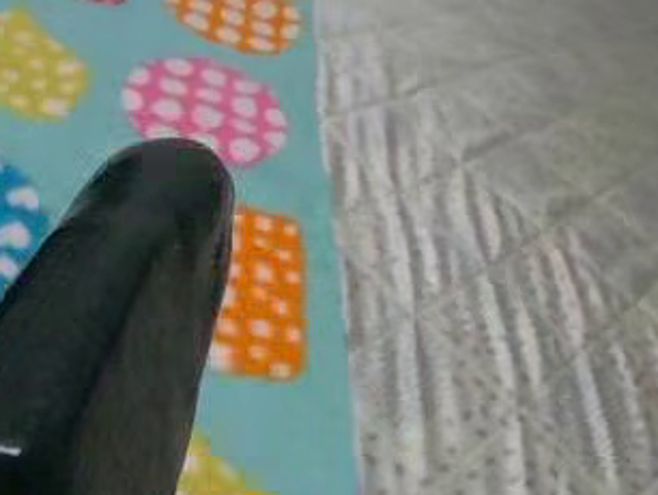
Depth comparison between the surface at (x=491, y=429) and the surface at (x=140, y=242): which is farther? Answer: The surface at (x=491, y=429).
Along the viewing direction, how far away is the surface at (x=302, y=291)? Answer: 0.572 meters.
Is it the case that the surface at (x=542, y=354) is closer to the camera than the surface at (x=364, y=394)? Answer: No.
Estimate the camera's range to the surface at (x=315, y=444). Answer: 0.497 meters.
